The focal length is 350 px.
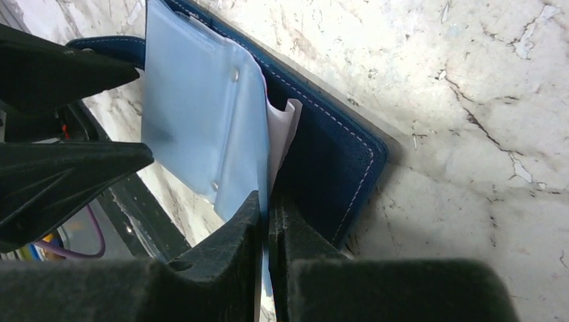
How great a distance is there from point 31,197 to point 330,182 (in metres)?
0.14

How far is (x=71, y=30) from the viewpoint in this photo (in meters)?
0.32

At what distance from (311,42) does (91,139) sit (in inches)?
12.34

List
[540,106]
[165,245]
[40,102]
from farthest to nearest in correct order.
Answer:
[165,245], [40,102], [540,106]

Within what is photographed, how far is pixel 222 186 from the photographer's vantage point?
18.6cm

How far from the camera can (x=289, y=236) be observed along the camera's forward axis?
0.09m

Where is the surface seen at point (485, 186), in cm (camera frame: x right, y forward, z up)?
(5.6, 9.6, -0.7)

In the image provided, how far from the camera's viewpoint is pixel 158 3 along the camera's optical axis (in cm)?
17.0

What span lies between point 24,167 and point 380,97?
14.9 centimetres

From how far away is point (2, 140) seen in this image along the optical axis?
206 millimetres

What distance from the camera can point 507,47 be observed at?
83 millimetres

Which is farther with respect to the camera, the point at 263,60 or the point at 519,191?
the point at 263,60

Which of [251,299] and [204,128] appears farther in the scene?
[204,128]

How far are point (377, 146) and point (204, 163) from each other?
0.11 metres

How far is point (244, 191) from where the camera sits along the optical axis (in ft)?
0.56

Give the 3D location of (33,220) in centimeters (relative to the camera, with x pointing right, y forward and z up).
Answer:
(-12.9, 17.8, -3.1)

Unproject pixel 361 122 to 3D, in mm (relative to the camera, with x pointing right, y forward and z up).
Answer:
(27, 120, 13)

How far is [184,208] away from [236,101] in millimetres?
124

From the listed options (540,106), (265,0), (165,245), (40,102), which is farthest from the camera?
(165,245)

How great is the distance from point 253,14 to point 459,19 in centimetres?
8.2

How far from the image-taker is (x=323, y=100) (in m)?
0.12

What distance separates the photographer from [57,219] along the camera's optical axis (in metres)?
0.18
